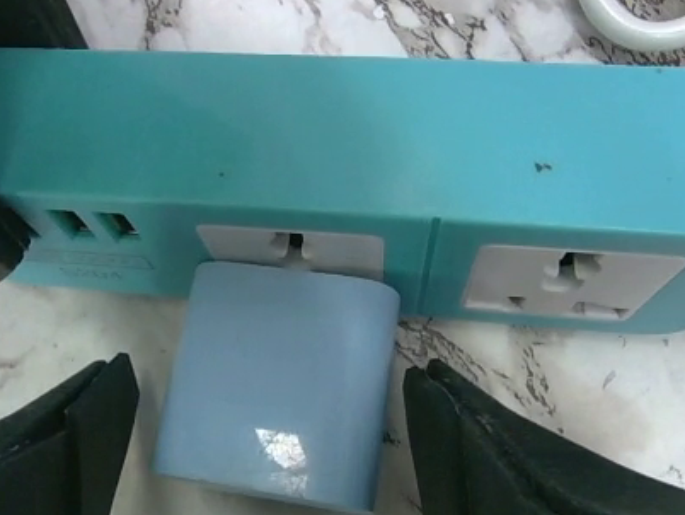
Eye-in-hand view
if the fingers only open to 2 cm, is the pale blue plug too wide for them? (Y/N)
Y
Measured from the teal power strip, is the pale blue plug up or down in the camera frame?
down
